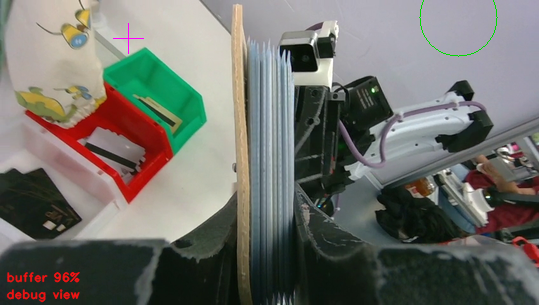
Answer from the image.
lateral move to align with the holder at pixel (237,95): 0.4 in to the left
